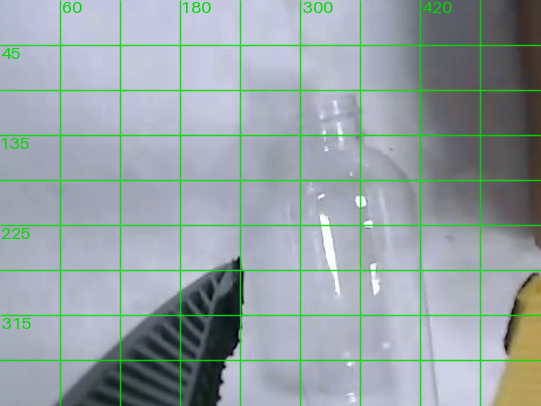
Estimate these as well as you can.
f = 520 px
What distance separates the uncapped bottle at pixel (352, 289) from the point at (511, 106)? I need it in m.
0.079 metres
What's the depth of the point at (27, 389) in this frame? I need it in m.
0.210 metres
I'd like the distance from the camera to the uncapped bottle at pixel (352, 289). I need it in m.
0.182 metres
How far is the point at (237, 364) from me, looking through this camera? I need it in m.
0.195 metres
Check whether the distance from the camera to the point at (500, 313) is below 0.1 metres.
No
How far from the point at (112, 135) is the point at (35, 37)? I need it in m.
0.040 metres
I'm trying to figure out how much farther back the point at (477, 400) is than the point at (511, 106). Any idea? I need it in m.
0.027 metres
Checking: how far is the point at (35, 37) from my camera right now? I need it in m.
0.177 metres
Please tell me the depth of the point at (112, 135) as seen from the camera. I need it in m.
0.182 metres
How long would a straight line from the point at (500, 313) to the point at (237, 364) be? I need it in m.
0.095 metres
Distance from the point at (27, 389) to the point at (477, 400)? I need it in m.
0.169 metres
